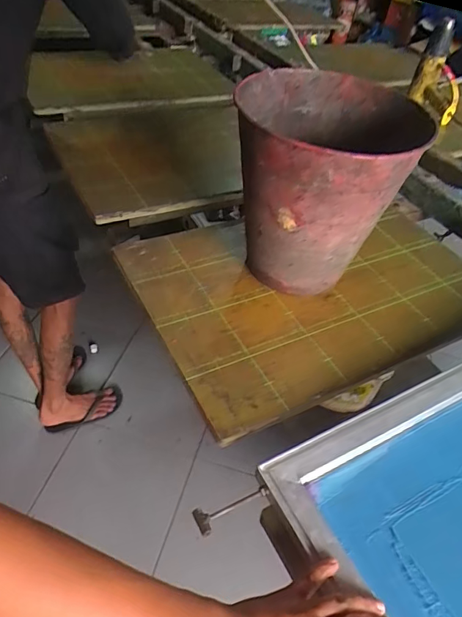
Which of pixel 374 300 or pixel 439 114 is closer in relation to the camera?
pixel 374 300

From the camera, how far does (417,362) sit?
0.669 metres

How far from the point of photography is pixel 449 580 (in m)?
0.453

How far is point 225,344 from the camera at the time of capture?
0.649m

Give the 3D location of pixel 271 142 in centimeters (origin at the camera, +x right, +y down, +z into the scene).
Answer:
(4.8, -19.4, 53.6)

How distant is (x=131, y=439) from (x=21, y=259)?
30.29 inches

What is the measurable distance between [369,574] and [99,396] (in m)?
1.238

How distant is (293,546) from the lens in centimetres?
45.7

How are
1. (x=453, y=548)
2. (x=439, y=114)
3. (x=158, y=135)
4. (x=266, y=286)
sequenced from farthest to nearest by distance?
(x=439, y=114), (x=158, y=135), (x=266, y=286), (x=453, y=548)

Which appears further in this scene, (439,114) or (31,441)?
(31,441)

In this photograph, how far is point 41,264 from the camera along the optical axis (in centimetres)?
107.5

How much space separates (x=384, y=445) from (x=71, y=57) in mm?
1541

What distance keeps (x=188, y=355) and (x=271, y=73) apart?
408mm

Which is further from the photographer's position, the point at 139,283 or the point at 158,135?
the point at 158,135

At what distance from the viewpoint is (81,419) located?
1.537 metres

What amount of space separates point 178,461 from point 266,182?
1209 millimetres

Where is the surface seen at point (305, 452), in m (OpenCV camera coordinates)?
(0.083, 0.160, 0.509)

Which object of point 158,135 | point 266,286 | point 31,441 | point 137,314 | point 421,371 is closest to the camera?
point 421,371

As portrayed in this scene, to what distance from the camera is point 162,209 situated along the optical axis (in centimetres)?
88.2

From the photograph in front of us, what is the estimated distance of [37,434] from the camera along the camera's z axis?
60.07 inches

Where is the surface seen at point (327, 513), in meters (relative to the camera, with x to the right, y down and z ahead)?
(0.104, 0.221, 0.493)

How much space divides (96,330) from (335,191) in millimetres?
1623

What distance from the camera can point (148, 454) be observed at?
61.51 inches
